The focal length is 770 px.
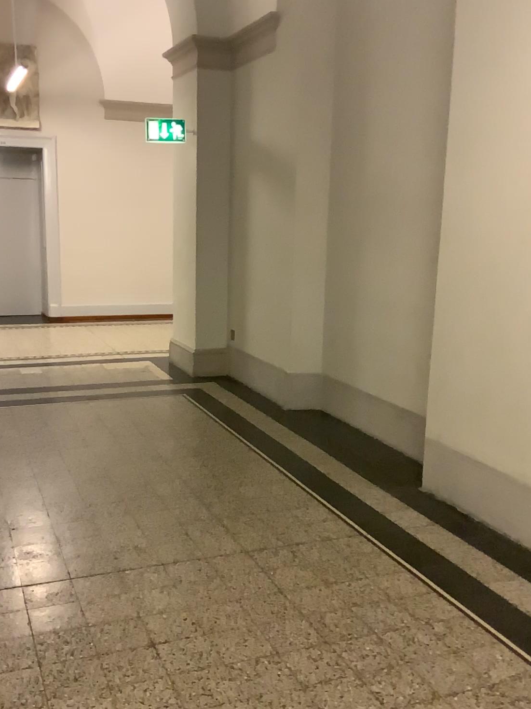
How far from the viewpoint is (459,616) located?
302 centimetres

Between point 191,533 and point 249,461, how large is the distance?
116cm

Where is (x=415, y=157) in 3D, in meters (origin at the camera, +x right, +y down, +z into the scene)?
(0.92, -1.21, 4.77)

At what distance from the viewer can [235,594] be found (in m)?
3.14

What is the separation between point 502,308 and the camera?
377 centimetres

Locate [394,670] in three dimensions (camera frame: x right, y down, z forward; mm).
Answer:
(441, 1085, 2648)

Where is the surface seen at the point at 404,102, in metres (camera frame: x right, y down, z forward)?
(0.86, -1.55, 4.79)

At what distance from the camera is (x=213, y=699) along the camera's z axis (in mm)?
2452

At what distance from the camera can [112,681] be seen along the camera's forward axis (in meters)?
2.52

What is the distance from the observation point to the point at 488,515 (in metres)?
3.90

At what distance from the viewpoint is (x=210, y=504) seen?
4.11m

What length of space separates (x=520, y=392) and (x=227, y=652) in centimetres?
186

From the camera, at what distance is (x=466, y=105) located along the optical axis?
394cm

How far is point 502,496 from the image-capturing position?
12.4ft

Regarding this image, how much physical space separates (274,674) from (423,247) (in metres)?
3.02

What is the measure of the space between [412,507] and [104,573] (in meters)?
1.70
